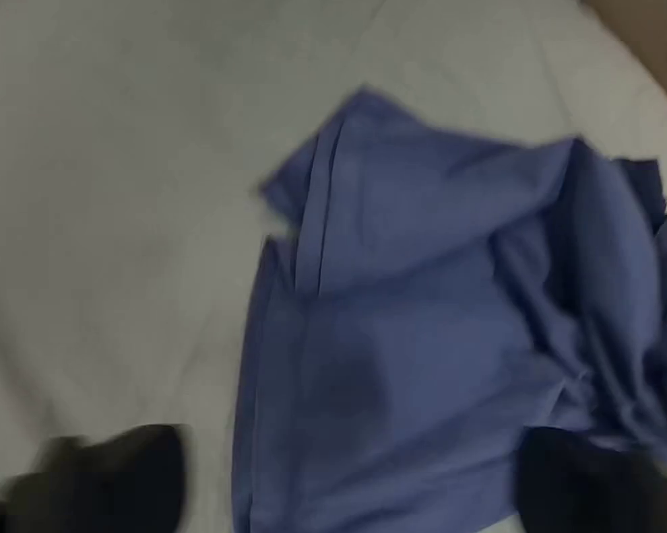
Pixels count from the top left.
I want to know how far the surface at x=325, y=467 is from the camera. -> About 14.7 cm
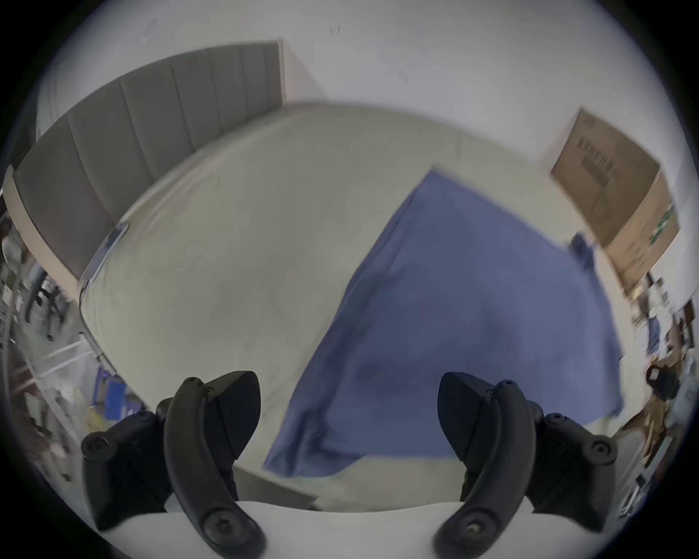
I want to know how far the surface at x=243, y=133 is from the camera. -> About 42.0 cm
